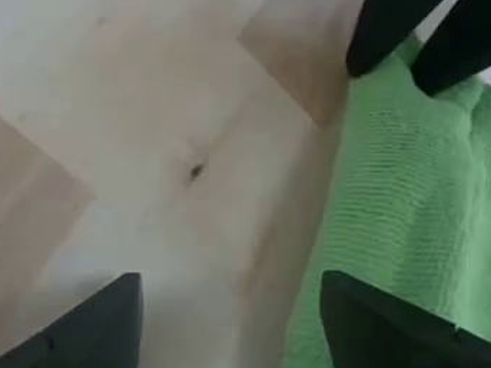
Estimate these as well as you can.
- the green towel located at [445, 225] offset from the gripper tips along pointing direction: 0.043 m
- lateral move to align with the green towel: right 0.073 m
